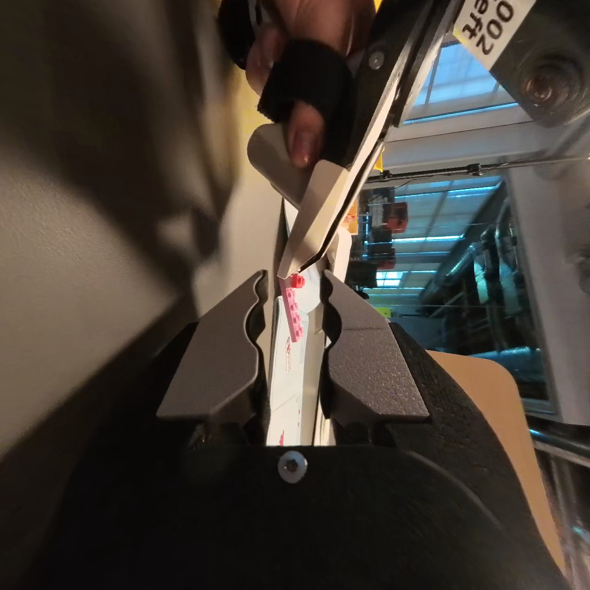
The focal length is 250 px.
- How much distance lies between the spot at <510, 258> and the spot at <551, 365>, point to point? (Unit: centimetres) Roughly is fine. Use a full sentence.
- The direct distance between the spot at <510, 258> and the spot at <551, 365> works out to 164 cm.
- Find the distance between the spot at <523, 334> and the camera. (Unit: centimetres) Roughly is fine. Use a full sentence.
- From where the picture was taken, the spot at <523, 334> is about 319 cm away.
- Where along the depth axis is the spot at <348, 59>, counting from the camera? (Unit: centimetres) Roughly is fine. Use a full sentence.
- The camera is separated from the spot at <348, 59> by 11 cm.
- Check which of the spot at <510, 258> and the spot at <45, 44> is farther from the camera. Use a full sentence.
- Between the spot at <510, 258> and the spot at <45, 44>, the more distant from the lens is the spot at <510, 258>.
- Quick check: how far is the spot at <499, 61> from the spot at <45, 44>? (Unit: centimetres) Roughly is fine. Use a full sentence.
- A string stretched from the spot at <499, 61> to the spot at <45, 44> would measure 19 cm.
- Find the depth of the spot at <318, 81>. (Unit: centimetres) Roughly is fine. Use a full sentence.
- Looking through the camera, the spot at <318, 81> is about 10 cm away.
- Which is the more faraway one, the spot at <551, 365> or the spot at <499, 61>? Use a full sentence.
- From the camera's viewpoint, the farther of the spot at <551, 365> and the spot at <499, 61> is the spot at <551, 365>.
